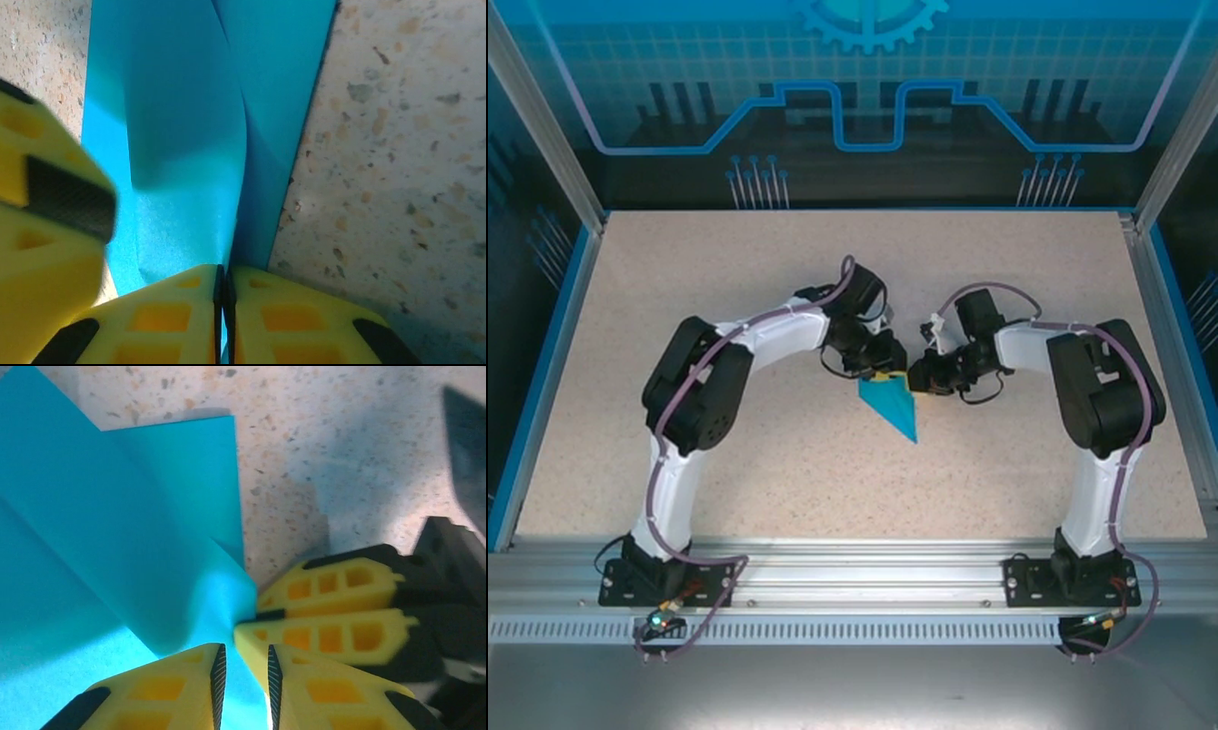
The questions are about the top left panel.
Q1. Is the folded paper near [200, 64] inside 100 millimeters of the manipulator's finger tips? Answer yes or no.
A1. yes

